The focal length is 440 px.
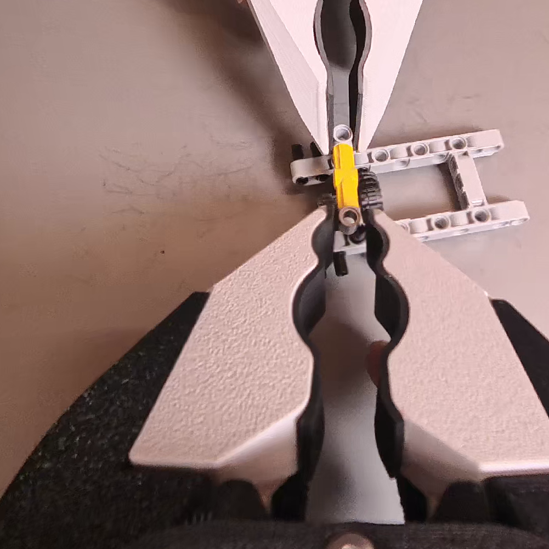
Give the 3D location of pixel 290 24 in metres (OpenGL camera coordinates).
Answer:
(0.006, 0.080, -0.138)

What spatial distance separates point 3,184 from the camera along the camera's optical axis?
8.81 inches

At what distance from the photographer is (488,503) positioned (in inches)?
2.25

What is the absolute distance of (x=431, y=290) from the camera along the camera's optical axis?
0.092 metres

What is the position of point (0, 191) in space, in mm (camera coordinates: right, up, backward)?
(-118, 39, -223)

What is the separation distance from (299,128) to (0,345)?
5.90 inches

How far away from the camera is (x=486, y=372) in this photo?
73 millimetres

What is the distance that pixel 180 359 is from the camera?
0.085 m

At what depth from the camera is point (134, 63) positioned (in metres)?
0.230

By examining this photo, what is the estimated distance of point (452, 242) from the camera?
16.5 centimetres

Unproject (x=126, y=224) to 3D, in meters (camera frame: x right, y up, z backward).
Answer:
(-0.060, 0.022, -0.203)

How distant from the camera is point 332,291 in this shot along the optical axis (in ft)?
0.564

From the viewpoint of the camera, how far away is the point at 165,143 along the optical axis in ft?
0.693
